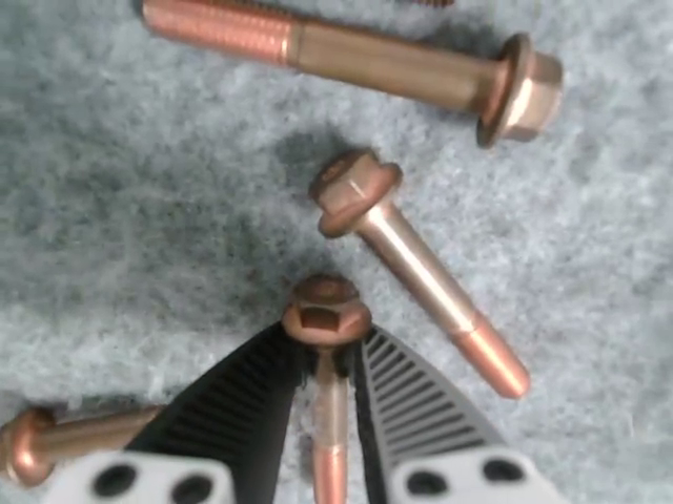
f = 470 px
Looking at this photo, what's the depth of the bolt at (327,312), in centimeters? Format: JSON
Answer:
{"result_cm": 10.3}
Looking at this photo, what's the depth of the spot at pixel (78,254), in centimeters? Format: JSON
Answer:
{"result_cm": 10.2}
Looking at this photo, what's the depth of the spot at pixel (376,43), in centimeters? Format: JSON
Answer:
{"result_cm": 7.5}
